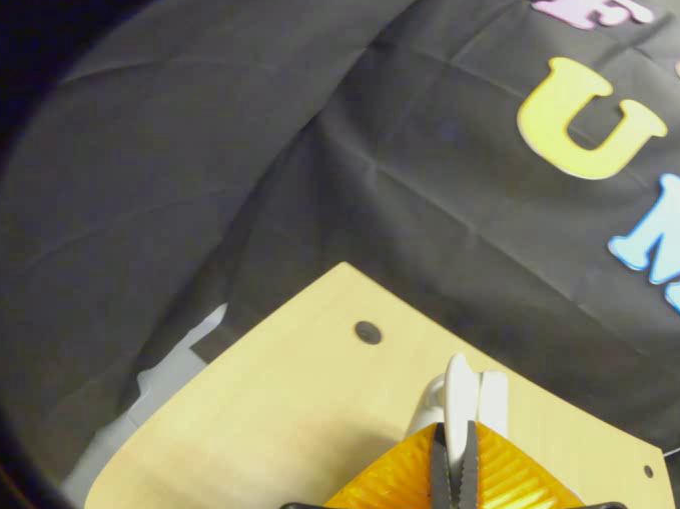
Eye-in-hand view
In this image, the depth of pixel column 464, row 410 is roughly 5 in.
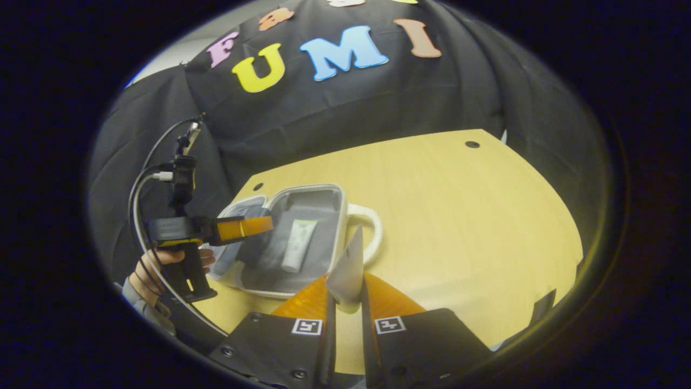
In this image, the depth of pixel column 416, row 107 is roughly 24 in.
